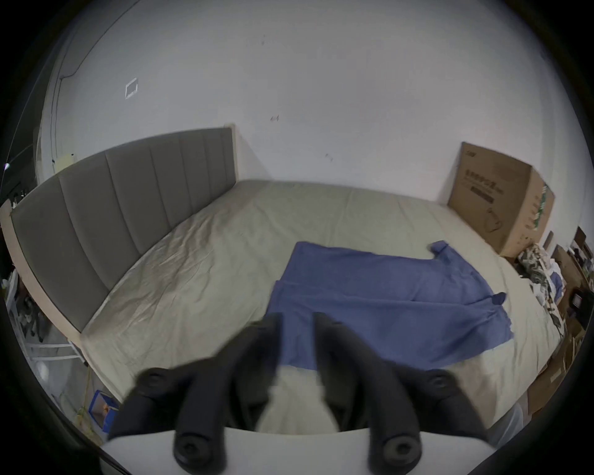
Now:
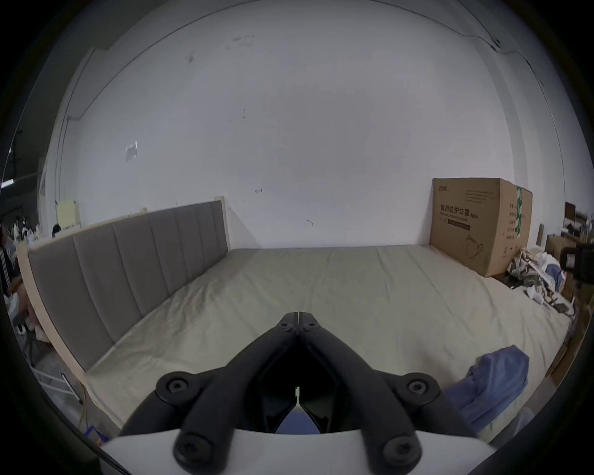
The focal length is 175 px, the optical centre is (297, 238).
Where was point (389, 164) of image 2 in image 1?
[422, 113]
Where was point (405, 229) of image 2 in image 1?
[427, 184]
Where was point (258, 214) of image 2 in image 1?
[272, 144]
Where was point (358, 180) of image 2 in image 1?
[387, 122]
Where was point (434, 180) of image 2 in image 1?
[464, 144]
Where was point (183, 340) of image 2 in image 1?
[184, 280]
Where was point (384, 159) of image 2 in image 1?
[416, 106]
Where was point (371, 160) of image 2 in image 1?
[403, 105]
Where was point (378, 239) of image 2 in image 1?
[398, 187]
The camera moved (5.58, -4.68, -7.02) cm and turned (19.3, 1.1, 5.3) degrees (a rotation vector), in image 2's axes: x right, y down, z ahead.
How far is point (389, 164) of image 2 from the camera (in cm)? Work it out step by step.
Same point in image 1: (422, 113)
Lens distortion: too large to triangulate
Depth ~ 99.3 cm
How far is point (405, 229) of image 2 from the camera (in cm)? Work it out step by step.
Same point in image 1: (427, 184)
Lens distortion: too large to triangulate
Depth ~ 109.8 cm
